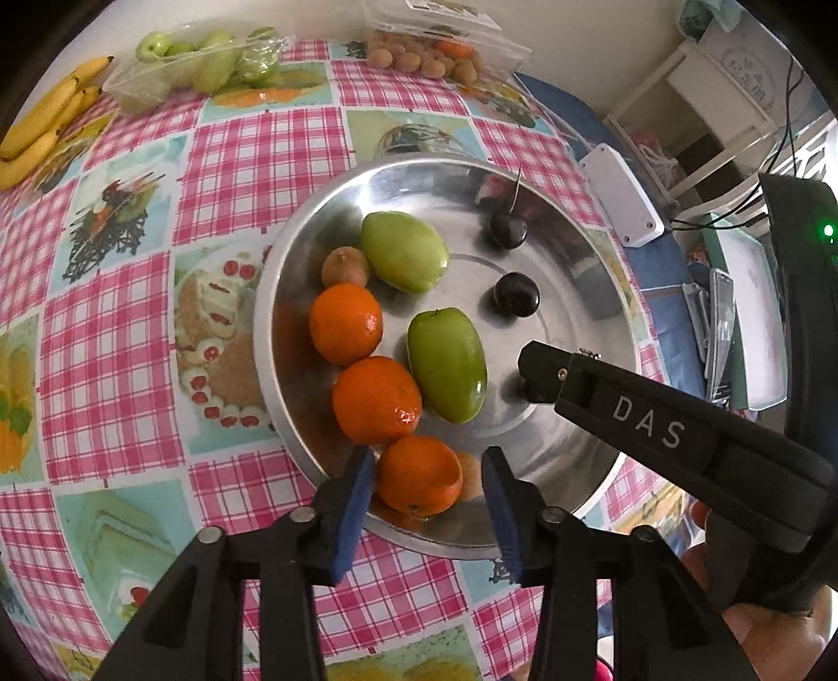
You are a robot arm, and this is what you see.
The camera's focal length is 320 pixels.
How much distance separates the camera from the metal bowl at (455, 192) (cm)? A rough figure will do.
19 centimetres
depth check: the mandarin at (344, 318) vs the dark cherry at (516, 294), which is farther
The dark cherry
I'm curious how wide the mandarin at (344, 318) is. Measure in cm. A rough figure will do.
3 centimetres
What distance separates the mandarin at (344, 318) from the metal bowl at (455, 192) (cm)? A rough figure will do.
12 centimetres
